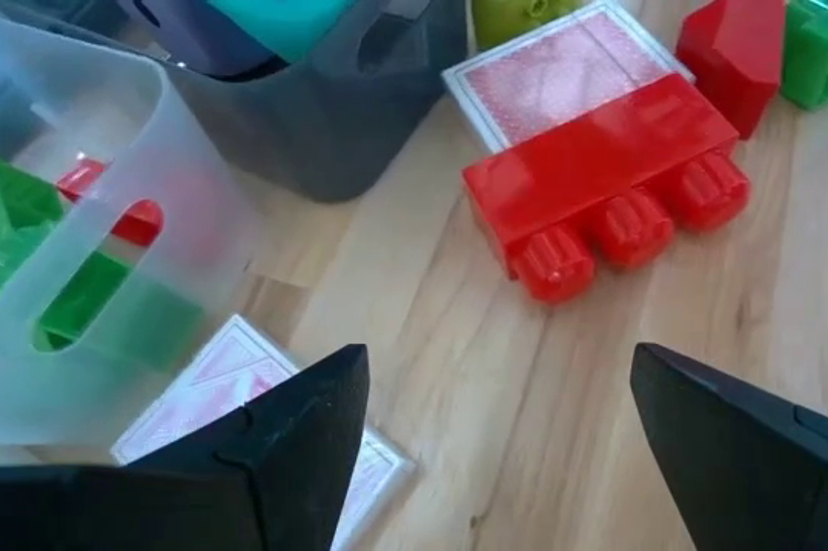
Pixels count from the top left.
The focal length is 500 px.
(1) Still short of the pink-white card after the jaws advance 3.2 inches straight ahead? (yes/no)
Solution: Yes
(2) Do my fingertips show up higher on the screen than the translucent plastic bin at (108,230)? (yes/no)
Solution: No
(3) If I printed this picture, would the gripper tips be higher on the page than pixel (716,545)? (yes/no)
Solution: Yes
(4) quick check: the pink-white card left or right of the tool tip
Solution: Right
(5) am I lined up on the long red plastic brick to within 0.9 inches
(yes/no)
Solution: No
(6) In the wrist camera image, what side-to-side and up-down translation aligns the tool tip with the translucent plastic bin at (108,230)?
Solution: Left by 4.9 inches / up by 0.7 inches
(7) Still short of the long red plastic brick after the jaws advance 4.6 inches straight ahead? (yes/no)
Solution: No
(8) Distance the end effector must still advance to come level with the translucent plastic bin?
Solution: 2.2 inches
